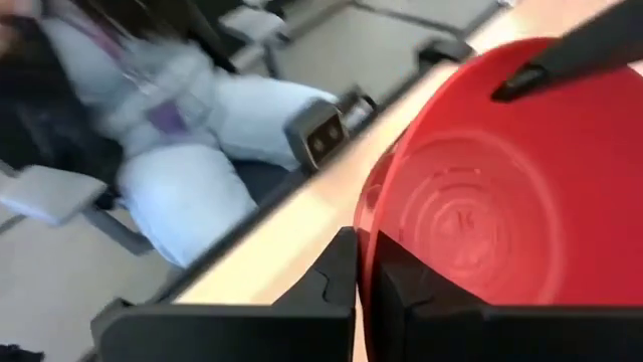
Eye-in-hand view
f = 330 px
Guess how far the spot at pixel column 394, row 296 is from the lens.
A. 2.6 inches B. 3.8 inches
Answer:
A
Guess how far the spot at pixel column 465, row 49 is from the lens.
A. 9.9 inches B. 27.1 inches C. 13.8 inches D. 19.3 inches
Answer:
C
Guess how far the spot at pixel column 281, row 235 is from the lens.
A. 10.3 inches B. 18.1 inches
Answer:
A
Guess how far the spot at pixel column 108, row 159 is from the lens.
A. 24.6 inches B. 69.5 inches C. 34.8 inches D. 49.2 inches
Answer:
A
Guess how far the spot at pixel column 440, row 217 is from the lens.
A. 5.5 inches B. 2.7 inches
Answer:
A
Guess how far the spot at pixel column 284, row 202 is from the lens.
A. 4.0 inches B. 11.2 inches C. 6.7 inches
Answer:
B
